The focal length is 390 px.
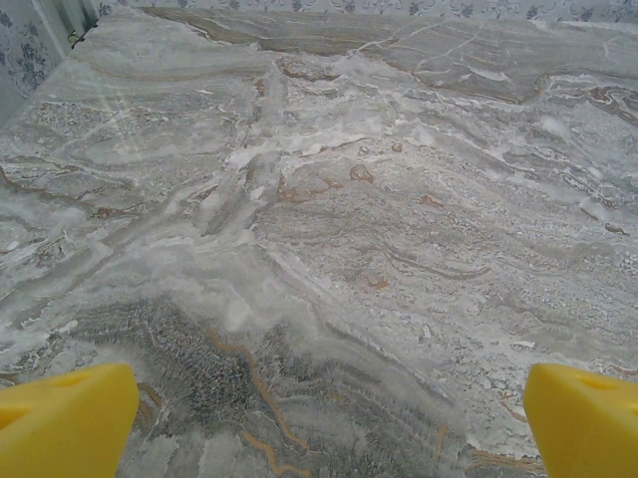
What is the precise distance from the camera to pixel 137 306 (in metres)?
0.176

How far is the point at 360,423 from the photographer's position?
14.6 cm

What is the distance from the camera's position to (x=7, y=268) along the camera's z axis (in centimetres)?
18.8

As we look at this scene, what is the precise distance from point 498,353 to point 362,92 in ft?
0.663

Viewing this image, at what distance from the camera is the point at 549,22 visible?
1.176 feet

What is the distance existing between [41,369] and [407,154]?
0.703ft

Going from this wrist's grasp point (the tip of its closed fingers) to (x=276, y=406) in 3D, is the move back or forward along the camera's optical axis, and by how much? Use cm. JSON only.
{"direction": "forward", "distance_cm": 5.7}

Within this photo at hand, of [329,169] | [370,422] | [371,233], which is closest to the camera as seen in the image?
[370,422]

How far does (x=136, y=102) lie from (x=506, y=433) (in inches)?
11.61

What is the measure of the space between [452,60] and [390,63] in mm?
51

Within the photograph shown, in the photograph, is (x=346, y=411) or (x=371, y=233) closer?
(x=346, y=411)

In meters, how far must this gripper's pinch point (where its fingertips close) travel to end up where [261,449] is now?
0.067

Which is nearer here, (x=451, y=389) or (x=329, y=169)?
(x=451, y=389)

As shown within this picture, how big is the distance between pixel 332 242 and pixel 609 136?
20.3cm

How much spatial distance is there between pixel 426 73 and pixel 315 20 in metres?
0.128

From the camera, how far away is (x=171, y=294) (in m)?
0.180

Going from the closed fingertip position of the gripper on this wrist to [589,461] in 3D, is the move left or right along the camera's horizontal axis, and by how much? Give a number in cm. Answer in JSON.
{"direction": "right", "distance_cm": 4.8}

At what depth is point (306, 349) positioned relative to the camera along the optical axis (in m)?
0.164

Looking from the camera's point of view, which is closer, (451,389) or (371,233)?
(451,389)

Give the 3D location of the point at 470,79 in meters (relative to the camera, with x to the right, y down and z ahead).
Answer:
(0.112, -0.123, 0.297)

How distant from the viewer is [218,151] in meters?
0.243

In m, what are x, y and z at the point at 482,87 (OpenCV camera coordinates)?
(0.119, -0.114, 0.290)

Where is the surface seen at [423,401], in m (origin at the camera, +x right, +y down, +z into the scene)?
(0.039, 0.063, 0.151)

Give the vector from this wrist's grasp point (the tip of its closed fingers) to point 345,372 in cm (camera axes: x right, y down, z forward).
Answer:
(0.7, 1.9, 6.5)

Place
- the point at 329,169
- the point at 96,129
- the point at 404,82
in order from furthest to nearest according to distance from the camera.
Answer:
the point at 404,82, the point at 96,129, the point at 329,169

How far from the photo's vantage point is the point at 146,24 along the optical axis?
35.3 cm

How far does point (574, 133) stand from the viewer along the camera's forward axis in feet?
0.839
